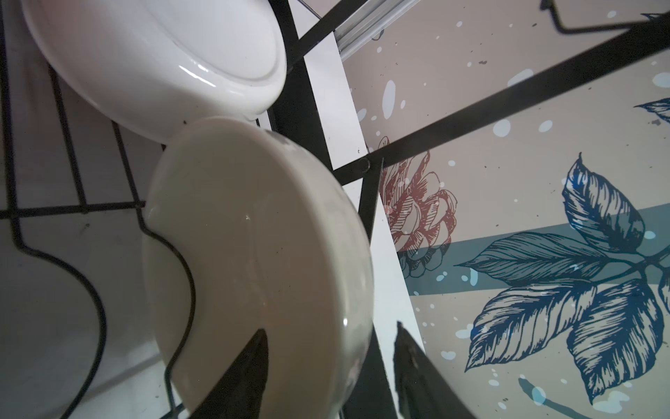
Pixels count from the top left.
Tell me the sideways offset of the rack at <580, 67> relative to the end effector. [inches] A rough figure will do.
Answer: Right by 5 in.
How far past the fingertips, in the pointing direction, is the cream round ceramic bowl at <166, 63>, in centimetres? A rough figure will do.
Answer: Around 4 cm.
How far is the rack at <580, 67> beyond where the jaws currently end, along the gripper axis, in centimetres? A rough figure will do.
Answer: Around 7 cm.
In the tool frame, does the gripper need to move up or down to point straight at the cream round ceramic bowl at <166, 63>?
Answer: Up.
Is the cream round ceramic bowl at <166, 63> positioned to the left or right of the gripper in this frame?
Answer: Left.
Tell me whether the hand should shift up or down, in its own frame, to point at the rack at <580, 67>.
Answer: Up.
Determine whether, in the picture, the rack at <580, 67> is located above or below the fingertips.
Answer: Above.
